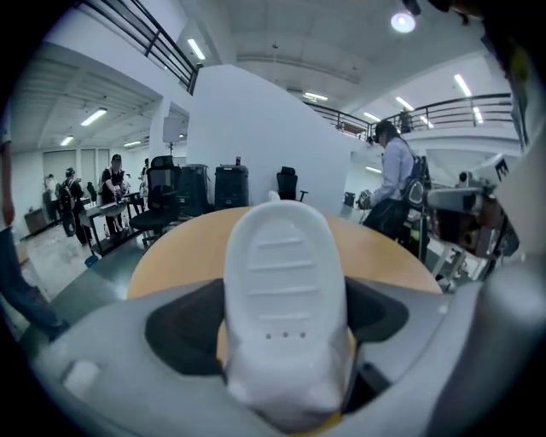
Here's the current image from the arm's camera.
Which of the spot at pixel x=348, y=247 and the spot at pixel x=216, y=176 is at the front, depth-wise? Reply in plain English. That would be the spot at pixel x=348, y=247.
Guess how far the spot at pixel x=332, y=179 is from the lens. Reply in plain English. Its depth is about 9.4 ft.
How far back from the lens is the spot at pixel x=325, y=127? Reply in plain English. Somewhere near 8.2 ft.
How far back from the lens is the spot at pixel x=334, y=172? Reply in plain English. I'd estimate 9.3 ft.
